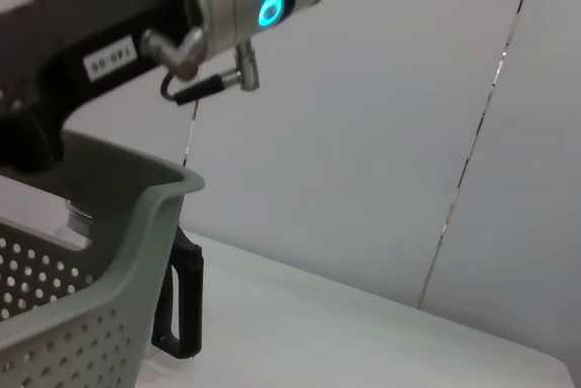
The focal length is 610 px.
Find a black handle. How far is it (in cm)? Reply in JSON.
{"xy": [188, 262], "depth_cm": 46.5}
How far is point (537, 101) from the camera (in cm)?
78.7
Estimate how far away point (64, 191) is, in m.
0.335
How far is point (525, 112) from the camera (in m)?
0.792
